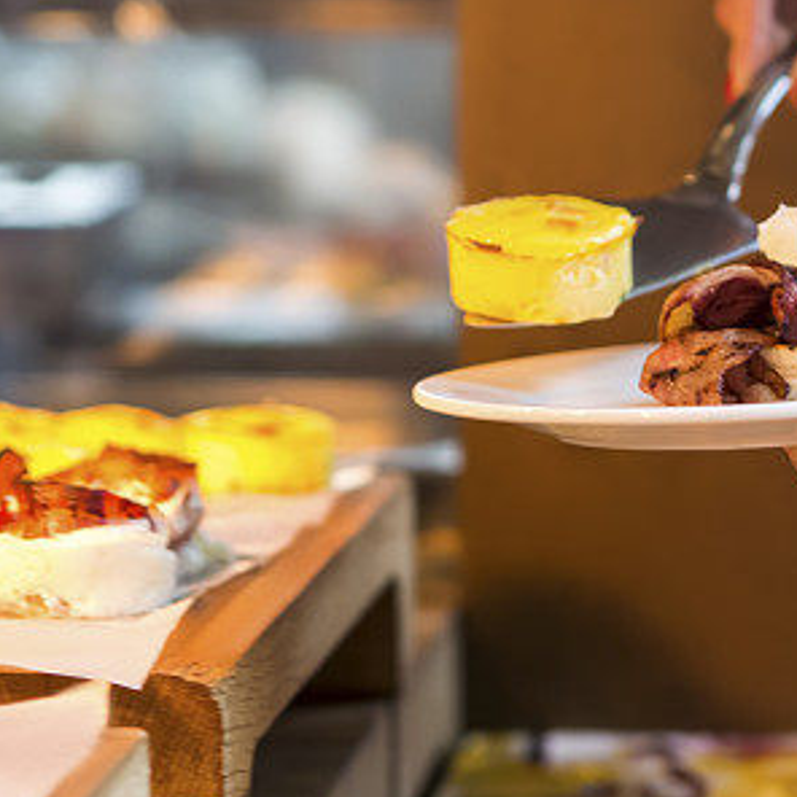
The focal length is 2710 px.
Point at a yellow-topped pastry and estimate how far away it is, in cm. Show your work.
Pixel: (539, 259)
Opposite edges: (451, 259), (628, 259)
Span in pixels = 628 - 451 = 177 px
True span ≈ 7.0 cm
Distance from the camera = focal length · true span / span in pixels = 2710 · 7.0 / 177 = 107.2 cm
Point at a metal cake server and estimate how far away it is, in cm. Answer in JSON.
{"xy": [728, 154], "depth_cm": 121.5}
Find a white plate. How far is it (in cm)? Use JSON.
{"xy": [620, 405], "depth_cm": 104.0}
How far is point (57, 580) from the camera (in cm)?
112.9
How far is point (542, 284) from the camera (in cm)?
105.4
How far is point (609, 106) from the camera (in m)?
1.471
